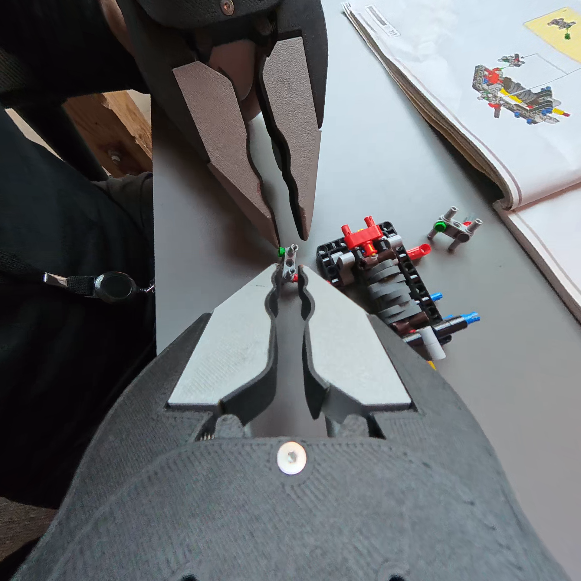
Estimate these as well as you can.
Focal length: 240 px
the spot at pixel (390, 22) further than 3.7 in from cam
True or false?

true

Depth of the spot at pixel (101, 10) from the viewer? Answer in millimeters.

~197 mm

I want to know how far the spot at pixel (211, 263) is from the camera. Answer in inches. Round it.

~7 in

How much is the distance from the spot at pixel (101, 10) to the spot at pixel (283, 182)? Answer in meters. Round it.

~0.20 m

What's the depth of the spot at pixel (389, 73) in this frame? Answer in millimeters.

~221 mm

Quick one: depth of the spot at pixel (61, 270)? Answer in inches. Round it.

~7 in

